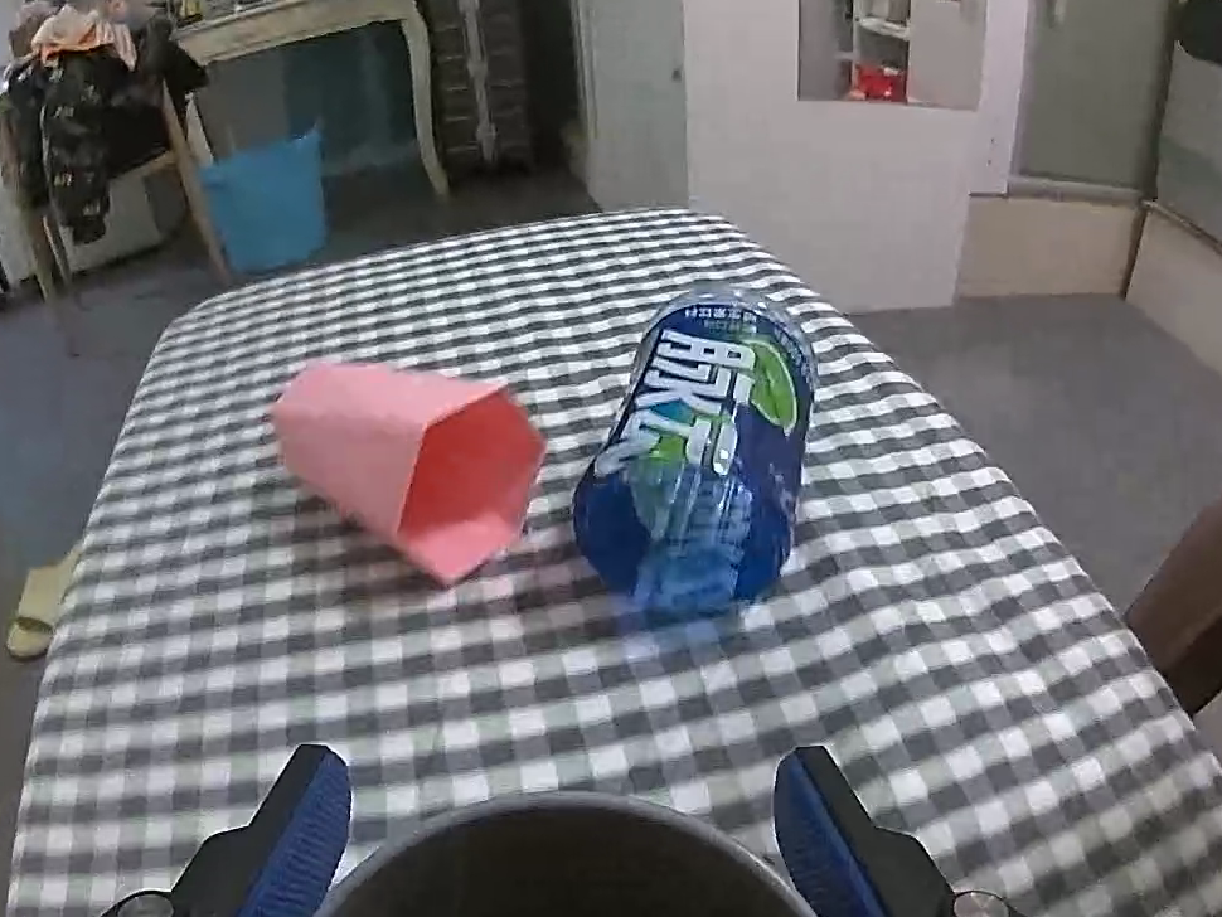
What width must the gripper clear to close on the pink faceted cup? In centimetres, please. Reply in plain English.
To grasp the pink faceted cup, the gripper must open about 6.1 cm.
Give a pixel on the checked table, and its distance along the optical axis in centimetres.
column 905, row 707, 21.8 cm
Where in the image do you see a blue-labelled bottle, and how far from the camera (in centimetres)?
column 697, row 455, 21.1 cm
